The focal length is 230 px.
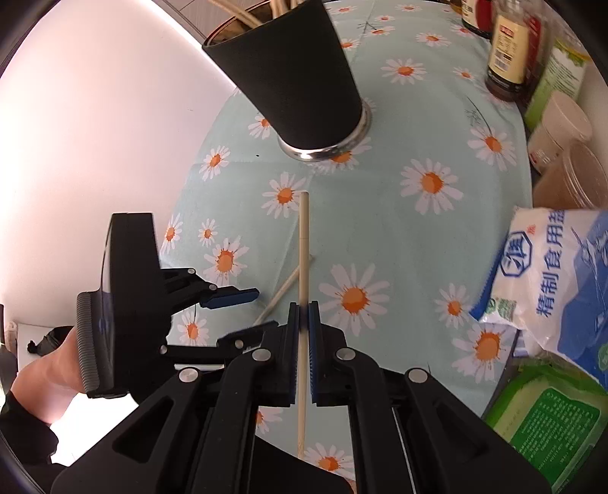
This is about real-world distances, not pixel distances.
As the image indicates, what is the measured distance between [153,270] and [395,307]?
7.10 inches

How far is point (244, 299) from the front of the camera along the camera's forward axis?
0.226 meters

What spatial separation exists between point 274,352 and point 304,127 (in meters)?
0.201

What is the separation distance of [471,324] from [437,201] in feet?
0.379

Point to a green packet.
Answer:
(547, 418)

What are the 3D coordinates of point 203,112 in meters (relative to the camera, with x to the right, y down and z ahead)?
(-0.686, -0.981, 1.321)

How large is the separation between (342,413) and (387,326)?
0.312 feet

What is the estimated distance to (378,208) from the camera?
20.9 centimetres

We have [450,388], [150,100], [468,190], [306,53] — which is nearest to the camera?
[306,53]

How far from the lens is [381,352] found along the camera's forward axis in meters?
0.182

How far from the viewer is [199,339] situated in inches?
10.36

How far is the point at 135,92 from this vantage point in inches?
32.78

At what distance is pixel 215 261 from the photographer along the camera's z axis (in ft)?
0.900

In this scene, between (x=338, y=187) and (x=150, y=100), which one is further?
(x=150, y=100)

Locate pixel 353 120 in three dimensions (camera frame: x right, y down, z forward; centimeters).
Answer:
(5.5, -13.8, 21.3)

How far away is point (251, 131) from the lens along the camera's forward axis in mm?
300

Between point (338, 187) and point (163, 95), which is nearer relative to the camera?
point (338, 187)

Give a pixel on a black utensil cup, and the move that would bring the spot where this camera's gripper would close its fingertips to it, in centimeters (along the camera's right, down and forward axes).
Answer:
(292, 72), offset (-0.8, -17.2, 0.8)

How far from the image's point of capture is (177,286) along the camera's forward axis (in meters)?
0.190
